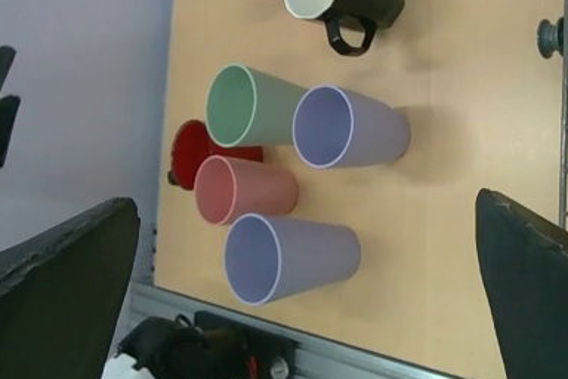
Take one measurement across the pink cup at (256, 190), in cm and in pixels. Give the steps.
Real size ≈ 12.0 cm
Opposite edges: (194, 190), (298, 190)
Size in pixels = 298 - 194 = 104 px
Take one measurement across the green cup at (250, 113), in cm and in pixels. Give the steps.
Real size ≈ 7.3 cm
Opposite edges: (243, 144), (261, 73)
Size in pixels = sqrt((261 - 243)^2 + (144 - 73)^2) = 73 px
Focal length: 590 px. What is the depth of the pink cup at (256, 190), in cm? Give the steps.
Depth = focal length * real size / size in pixels = 590 * 12.0 / 104 = 68.1 cm
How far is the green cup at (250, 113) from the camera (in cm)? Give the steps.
Depth = focal length * real size / size in pixels = 590 * 7.3 / 73 = 59.0 cm
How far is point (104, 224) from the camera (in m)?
0.129
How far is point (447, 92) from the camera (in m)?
0.576
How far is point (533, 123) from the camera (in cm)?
51.0
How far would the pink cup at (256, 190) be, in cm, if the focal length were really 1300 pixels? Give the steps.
Depth = focal length * real size / size in pixels = 1300 * 12.0 / 104 = 150.0 cm
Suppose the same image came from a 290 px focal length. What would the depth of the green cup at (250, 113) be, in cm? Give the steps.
Depth = focal length * real size / size in pixels = 290 * 7.3 / 73 = 29.0 cm
